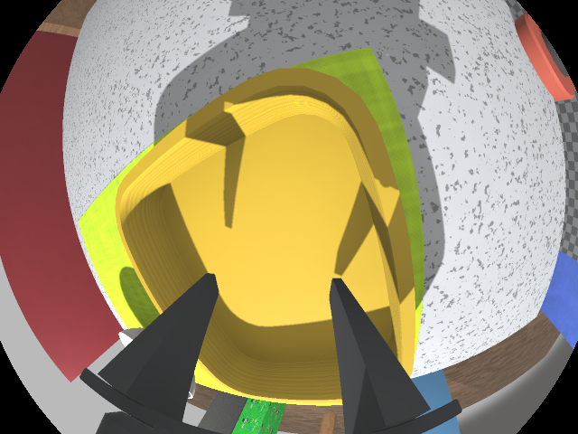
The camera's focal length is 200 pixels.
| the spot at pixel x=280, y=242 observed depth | 4.4 inches |
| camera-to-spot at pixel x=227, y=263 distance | 4.9 inches |
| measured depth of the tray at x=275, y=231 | 4.4 inches |
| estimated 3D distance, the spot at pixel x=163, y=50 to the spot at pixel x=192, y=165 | 4.7 inches |
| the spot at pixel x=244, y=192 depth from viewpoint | 4.3 inches |
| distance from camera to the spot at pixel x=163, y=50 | 3.9 inches |
